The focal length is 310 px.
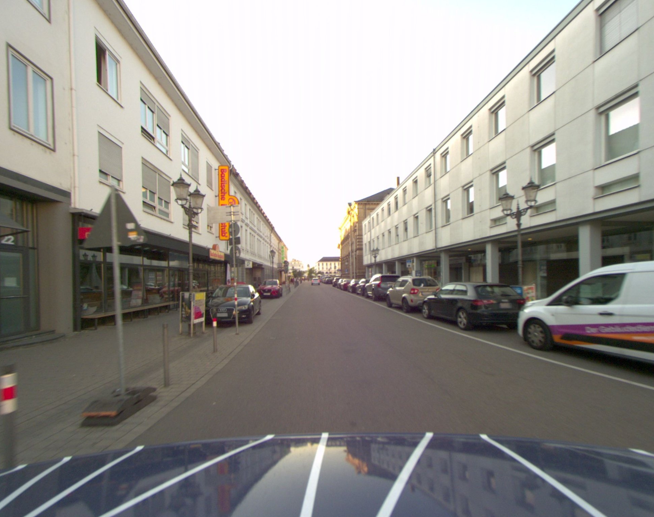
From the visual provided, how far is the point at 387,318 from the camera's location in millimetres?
12179

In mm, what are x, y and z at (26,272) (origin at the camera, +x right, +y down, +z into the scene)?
(-8111, 388, 8284)

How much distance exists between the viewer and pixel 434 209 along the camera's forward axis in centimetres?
2531

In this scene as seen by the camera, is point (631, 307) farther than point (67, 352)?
No

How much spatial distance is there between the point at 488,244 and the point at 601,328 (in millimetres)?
14365

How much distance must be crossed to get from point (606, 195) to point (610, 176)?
0.79 metres

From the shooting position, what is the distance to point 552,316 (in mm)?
5965

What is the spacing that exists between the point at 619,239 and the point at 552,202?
24.6 ft

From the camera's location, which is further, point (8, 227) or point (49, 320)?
point (49, 320)

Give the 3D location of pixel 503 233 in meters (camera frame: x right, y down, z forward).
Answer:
(9.30, -1.30, 16.33)

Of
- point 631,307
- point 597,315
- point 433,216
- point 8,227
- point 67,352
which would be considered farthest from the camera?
point 433,216

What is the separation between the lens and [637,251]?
18564 millimetres

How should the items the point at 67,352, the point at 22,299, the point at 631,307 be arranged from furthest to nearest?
the point at 22,299 → the point at 67,352 → the point at 631,307

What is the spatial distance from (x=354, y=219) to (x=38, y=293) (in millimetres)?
65199

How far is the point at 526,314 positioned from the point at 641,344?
2360mm

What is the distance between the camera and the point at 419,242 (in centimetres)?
2870

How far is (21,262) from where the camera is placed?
8145 mm

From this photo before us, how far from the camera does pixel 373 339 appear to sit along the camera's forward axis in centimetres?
818

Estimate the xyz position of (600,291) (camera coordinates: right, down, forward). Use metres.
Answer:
(4.89, 0.59, 5.49)

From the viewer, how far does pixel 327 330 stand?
9.69m

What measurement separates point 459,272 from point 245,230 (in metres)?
22.6

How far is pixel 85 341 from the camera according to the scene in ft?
28.2
